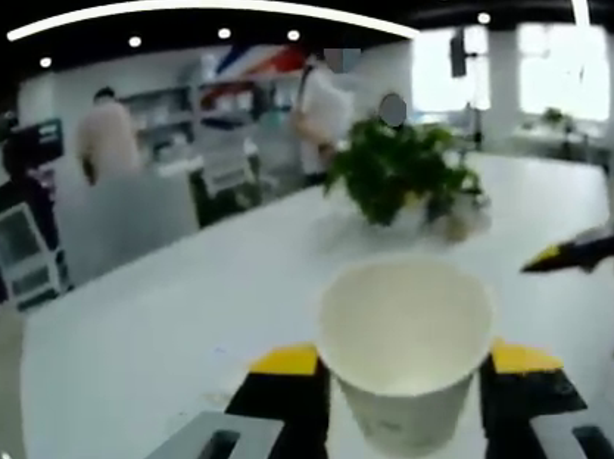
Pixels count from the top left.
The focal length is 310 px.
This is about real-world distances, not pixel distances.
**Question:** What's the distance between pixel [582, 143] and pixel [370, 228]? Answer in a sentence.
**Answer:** Between pixel [582, 143] and pixel [370, 228], the distance is 2.6 meters.

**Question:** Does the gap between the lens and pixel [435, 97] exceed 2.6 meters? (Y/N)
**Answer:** Y.

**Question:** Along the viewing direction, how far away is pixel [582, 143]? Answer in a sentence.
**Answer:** Relative to the camera, pixel [582, 143] sits at a depth of 1.9 meters.

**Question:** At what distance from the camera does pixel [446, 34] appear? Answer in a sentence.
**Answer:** The z-distance from the camera to pixel [446, 34] is 4.6 meters.

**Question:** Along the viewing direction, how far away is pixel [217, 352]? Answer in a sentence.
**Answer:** Pixel [217, 352] has a depth from the camera of 0.5 meters.

